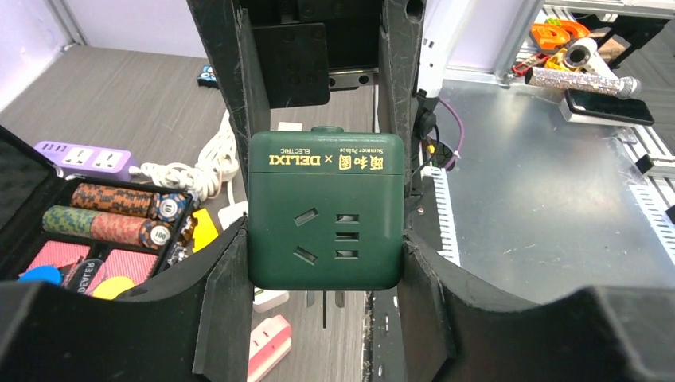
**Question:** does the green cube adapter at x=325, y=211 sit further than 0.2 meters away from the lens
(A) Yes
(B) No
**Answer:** B

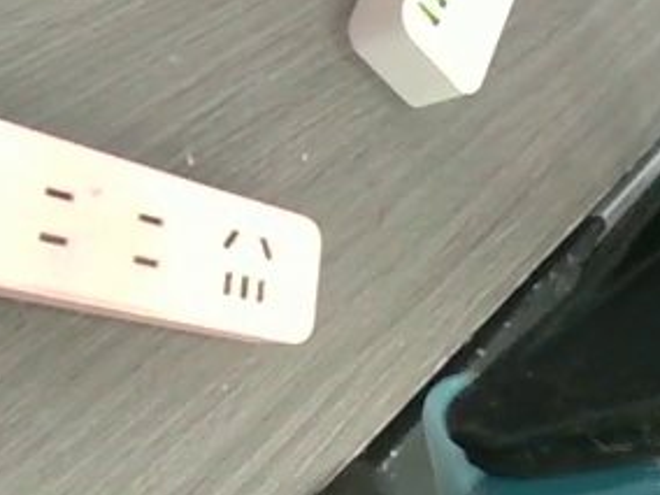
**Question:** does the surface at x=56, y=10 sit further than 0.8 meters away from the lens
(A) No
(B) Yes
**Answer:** A

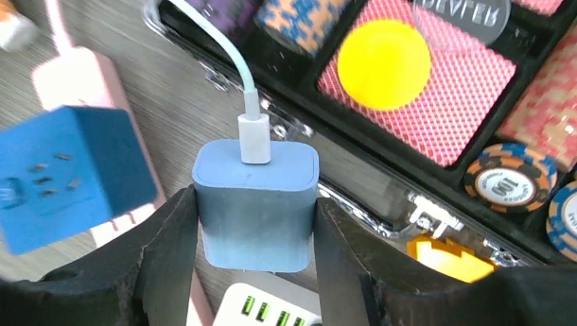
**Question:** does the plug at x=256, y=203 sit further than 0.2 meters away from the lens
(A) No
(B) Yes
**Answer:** A

